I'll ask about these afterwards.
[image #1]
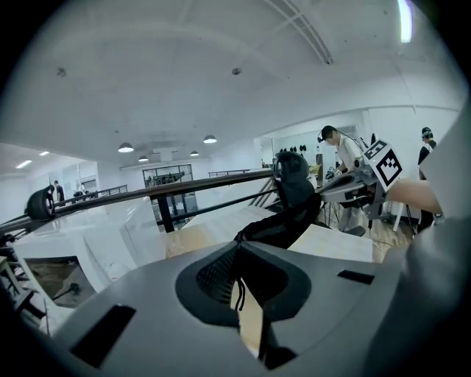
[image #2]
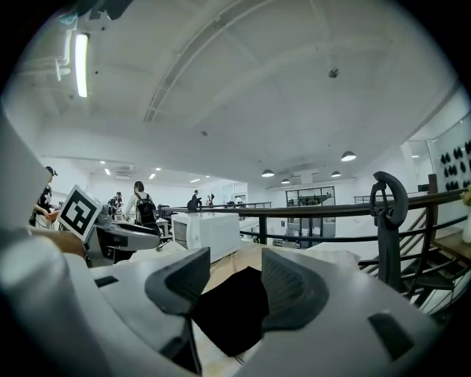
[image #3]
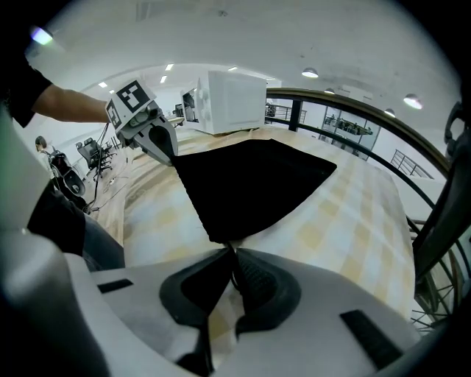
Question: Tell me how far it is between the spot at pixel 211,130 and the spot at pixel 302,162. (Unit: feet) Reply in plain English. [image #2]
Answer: They're about 14.7 ft apart.

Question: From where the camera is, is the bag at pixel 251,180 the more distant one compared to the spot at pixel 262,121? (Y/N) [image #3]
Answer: N

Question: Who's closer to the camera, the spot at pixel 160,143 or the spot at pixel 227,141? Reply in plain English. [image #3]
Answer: The nearer one is the spot at pixel 160,143.

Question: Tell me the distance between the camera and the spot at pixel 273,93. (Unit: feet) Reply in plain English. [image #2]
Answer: The camera is 6.5 ft from the spot at pixel 273,93.

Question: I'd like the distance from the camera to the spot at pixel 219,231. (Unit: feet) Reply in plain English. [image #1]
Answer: I'd estimate 1.9 ft.

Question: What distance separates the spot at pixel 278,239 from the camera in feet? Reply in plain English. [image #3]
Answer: Its depth is about 0.4 ft.

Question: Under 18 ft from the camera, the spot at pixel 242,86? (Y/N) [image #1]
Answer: Y

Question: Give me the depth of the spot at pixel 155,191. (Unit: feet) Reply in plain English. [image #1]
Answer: It's 2.0 ft away.

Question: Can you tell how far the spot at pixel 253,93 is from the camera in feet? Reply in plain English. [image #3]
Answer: The spot at pixel 253,93 sits about 1.3 ft away.

